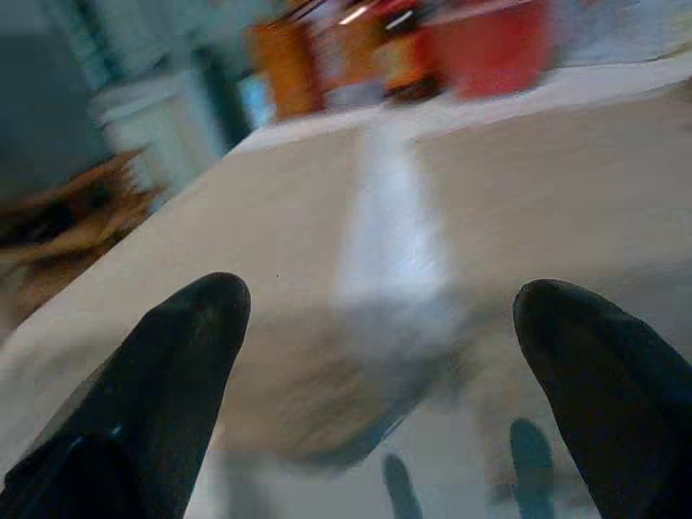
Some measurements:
Find the distance between the spot at (414, 444) and the camera. Use meters. Roughly is fine.
=> 0.23 meters
Find the distance between the spot at (421, 389) and the camera. Use meters. Roughly is fine.
=> 0.20 meters
Find the distance between the spot at (124, 395) and the camera. Use meters. Roughly is fine.
=> 0.06 meters
Find the distance between the spot at (654, 498) and the camera. Use meters. Roughly is fine.
=> 0.06 meters
Find the distance between the spot at (351, 320) and the camera. Use meters. Roughly is fine.
=> 0.18 meters
Find the distance between the spot at (476, 213) and the camera. Use meters. Roughly is fine.
=> 0.22 meters
Estimate how far from the lens the spot at (302, 350) is. Use meters. Roughly is fine.
=> 0.19 meters
